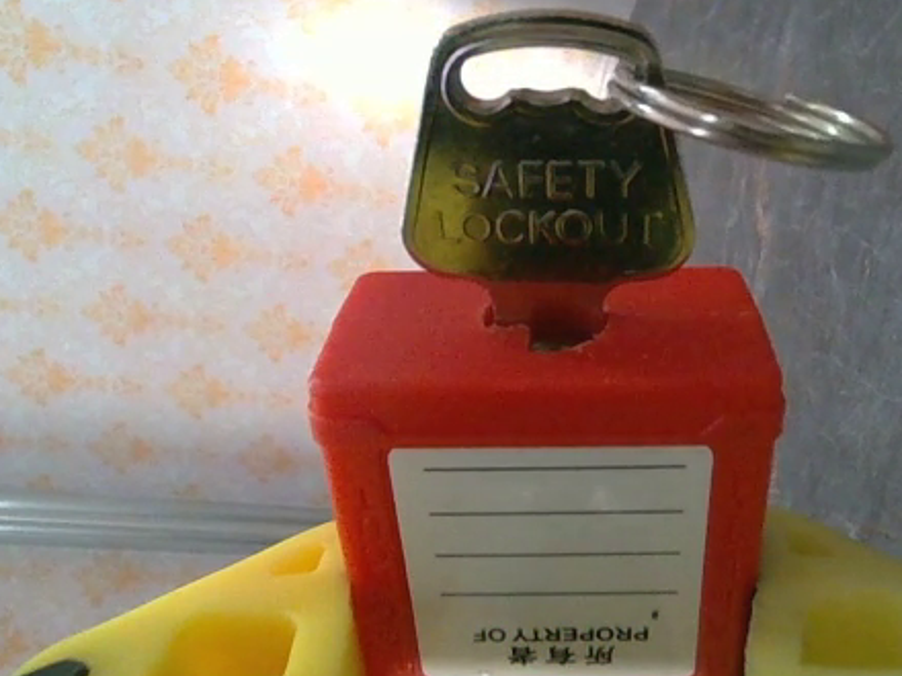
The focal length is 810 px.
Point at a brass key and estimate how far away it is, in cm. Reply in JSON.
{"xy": [546, 189], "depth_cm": 6.7}
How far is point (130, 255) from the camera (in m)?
0.625
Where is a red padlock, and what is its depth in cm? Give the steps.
Pixel: (548, 486)
Edges: (335, 503), (765, 503)
Apparent size = 765 - 335 = 430 px
True size ≈ 3.6 cm
Distance = focal length * true size / apparent size = 810 * 3.6 / 430 = 6.8 cm
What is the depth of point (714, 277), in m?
0.078
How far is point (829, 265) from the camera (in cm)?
30.2
